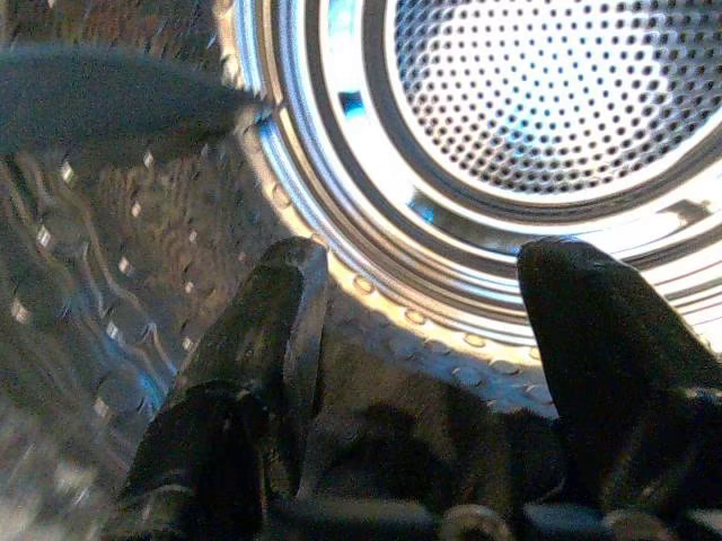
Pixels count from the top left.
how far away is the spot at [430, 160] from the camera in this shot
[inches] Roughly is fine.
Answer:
20 inches.
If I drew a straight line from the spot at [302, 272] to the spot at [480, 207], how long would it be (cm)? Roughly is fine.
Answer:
45 centimeters.
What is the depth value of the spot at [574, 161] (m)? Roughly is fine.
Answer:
0.46 meters.
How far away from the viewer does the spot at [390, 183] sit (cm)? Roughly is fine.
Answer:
51 centimeters.
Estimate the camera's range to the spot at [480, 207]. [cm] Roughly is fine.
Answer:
50 centimeters.
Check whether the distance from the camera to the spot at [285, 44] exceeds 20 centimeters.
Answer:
Yes.
